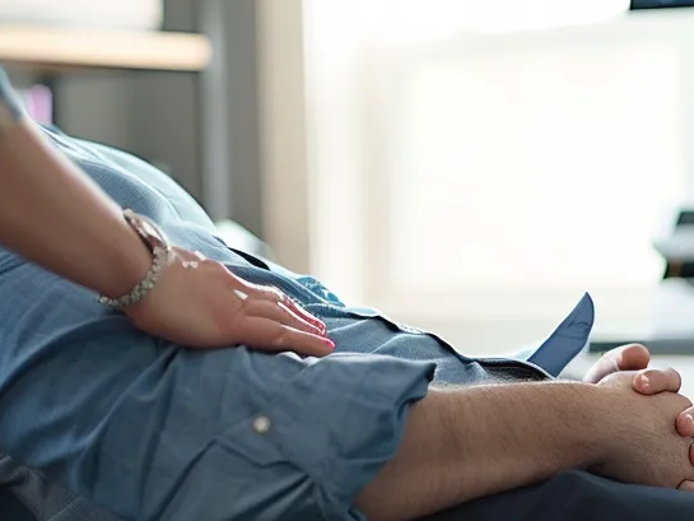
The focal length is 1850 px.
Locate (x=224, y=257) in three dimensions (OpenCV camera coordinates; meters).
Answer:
(-0.11, 0.00, 1.58)

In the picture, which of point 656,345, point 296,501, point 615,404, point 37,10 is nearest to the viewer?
point 296,501

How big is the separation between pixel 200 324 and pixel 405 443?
0.16m

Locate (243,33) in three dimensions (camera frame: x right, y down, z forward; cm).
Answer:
(-18, -40, 328)

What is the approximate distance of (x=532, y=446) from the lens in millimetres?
1344

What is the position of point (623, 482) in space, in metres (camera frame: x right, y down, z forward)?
(0.21, 0.17, 1.44)

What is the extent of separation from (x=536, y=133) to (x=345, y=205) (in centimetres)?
41

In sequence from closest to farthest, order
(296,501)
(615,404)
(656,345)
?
(296,501)
(615,404)
(656,345)

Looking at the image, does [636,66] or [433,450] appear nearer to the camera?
[433,450]

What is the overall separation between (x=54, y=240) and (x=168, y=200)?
66 centimetres

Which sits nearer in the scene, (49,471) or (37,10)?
(49,471)

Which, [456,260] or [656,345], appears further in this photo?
[456,260]

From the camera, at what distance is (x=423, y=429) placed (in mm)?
1286

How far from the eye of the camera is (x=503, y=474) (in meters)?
1.31

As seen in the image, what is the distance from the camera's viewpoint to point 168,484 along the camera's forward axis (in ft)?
3.98

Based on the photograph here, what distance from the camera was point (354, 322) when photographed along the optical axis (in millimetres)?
1576

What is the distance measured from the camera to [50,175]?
3.17ft

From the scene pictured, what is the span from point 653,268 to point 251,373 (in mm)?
2023

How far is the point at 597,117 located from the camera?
10.6 ft

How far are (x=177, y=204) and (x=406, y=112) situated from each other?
1808mm

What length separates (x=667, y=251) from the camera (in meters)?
2.69

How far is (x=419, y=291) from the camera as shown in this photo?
3463mm

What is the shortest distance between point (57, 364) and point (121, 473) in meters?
0.09
